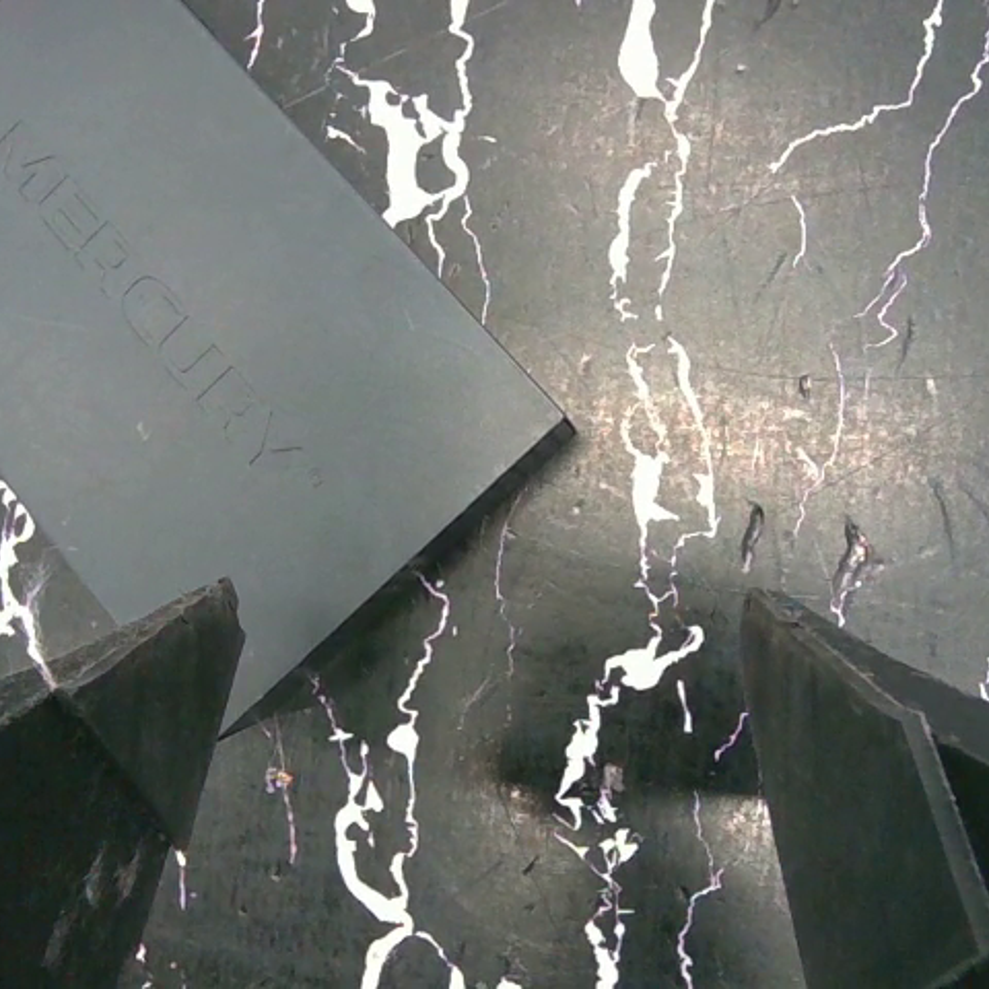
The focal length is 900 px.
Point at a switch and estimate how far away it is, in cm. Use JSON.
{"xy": [190, 351], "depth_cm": 18.7}
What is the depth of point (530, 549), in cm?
20.1
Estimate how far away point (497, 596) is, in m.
0.202
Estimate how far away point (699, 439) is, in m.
0.197
